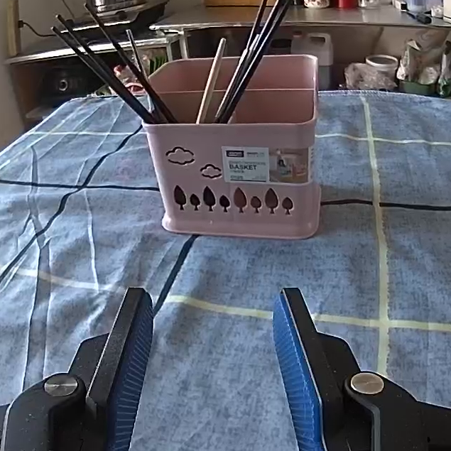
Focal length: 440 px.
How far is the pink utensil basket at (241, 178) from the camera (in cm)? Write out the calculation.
Real size ≈ 13.9 cm
Edge pixels: (150, 150), (313, 146)
Size in pixels = √((313 − 150)² + (150 − 146)²) = 163 px
Distance = focal length × real size / size in pixels = 440 × 13.9 / 163 = 37.5 cm
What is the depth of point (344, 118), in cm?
58.8
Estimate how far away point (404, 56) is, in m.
1.430
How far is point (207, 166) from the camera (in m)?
0.371
